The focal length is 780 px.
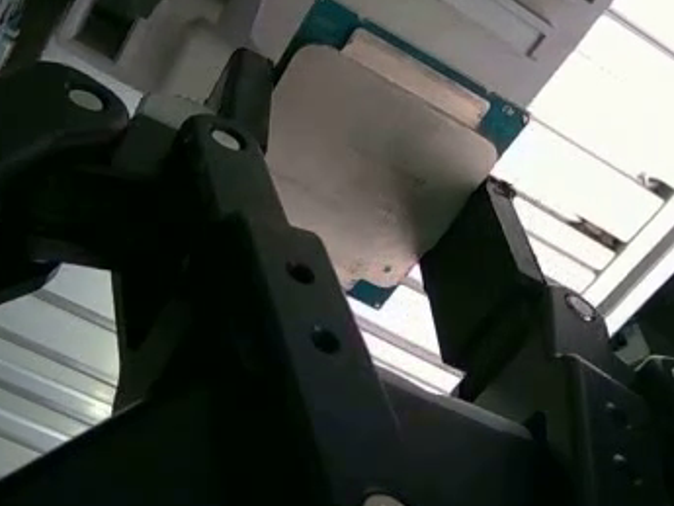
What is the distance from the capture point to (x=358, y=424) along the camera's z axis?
7.0 cm

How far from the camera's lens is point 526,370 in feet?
0.36

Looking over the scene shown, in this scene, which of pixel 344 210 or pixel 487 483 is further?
pixel 344 210

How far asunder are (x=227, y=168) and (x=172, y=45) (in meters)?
0.28

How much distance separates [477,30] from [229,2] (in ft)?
0.38

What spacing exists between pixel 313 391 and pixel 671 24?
364mm

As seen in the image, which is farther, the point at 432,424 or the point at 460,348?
the point at 460,348

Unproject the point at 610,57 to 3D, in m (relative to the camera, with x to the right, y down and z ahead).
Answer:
(0.135, -0.097, 0.378)

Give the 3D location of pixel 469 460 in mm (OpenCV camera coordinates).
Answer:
(14, 22, 85)

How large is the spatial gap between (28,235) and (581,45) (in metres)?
0.33

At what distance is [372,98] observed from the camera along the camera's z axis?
13.4 cm

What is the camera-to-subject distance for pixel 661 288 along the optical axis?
453mm

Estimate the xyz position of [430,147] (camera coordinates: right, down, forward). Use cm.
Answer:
(1.7, -1.9, 13.9)

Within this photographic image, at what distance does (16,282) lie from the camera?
3.91 inches

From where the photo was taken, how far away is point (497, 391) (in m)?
0.12

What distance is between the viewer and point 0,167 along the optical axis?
8.4 cm

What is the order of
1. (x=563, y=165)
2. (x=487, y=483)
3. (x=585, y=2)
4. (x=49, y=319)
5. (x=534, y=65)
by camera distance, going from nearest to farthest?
(x=487, y=483) < (x=585, y=2) < (x=534, y=65) < (x=563, y=165) < (x=49, y=319)

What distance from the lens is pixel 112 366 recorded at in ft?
1.57

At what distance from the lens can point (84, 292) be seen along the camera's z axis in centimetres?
44.7

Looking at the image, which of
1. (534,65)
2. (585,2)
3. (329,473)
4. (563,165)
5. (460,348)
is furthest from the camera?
(563,165)

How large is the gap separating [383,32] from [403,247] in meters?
0.04

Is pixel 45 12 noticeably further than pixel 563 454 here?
Yes

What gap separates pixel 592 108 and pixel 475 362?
29.9cm
